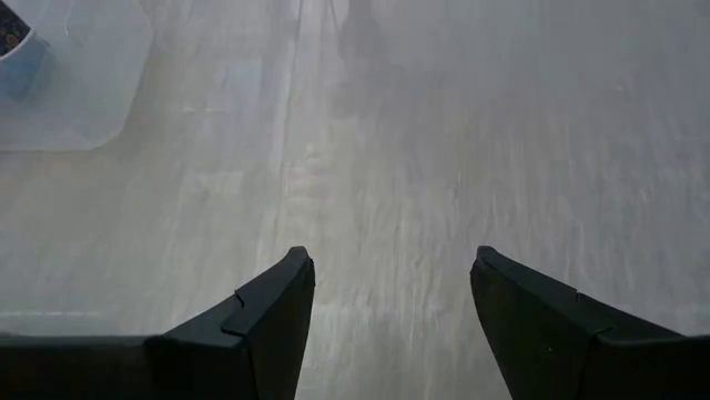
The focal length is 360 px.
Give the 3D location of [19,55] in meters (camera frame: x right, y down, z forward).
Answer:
(-0.241, -0.106, 0.253)

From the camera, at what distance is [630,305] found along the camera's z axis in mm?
192

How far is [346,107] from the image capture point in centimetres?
25.1

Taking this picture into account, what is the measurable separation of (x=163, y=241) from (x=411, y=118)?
0.581 feet

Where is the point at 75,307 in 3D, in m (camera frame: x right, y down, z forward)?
(-0.162, 0.059, 0.204)

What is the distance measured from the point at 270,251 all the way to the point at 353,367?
80mm

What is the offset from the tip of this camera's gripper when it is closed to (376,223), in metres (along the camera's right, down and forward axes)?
(0.001, -0.007, 0.107)

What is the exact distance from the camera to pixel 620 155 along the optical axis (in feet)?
0.75

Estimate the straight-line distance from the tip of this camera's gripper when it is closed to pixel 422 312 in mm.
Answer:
98

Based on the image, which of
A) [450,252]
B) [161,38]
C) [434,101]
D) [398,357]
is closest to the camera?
[398,357]

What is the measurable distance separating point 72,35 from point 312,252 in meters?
0.28

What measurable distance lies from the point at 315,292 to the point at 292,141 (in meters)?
0.10

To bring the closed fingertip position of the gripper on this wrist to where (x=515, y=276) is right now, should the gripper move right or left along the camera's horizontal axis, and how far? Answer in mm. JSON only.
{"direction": "right", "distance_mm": 26}

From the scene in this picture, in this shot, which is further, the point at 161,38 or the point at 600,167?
the point at 161,38

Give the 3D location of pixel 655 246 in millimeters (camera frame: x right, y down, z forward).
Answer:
(171, 24, 204)

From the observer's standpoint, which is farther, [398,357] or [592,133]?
[592,133]

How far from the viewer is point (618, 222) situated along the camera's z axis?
0.692ft

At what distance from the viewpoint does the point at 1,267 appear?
8.46 inches

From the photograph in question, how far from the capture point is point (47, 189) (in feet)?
0.77

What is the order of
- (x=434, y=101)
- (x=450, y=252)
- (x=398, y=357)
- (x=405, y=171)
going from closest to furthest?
(x=398, y=357), (x=450, y=252), (x=405, y=171), (x=434, y=101)

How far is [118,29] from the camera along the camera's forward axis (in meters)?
0.29

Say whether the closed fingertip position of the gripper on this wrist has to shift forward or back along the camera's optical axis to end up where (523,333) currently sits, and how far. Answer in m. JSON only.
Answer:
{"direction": "back", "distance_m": 0.032}

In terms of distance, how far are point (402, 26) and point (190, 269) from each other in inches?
9.17

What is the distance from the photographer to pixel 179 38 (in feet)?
0.93

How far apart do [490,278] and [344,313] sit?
0.12 m

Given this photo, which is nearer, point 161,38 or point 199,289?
point 199,289

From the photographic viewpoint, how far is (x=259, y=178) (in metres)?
0.23
